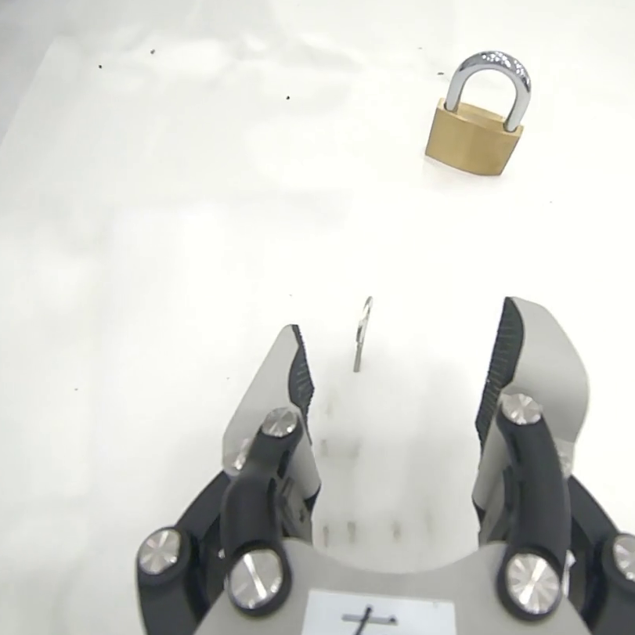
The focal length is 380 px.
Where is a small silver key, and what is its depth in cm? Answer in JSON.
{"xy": [361, 330], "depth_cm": 17.1}
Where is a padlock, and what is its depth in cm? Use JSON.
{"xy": [474, 135], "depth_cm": 19.1}
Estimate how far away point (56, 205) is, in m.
0.183
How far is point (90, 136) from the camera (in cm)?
19.8
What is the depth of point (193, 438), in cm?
15.2
